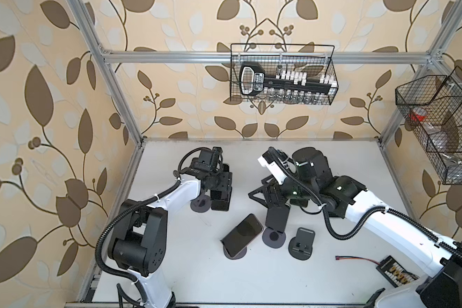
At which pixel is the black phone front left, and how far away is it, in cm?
(235, 241), 85.2 cm
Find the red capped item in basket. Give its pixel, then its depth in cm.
(419, 114), 89.4 cm
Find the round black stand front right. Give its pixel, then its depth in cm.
(300, 246), 84.3 cm
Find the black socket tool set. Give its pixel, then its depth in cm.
(294, 85), 83.9 cm
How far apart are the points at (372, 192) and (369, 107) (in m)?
0.72
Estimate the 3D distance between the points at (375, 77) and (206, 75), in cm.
66.8
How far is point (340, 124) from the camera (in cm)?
120.3
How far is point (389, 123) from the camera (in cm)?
118.1
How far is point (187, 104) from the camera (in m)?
1.12
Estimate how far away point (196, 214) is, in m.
0.98
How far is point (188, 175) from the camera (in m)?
0.68
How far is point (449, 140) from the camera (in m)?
0.81
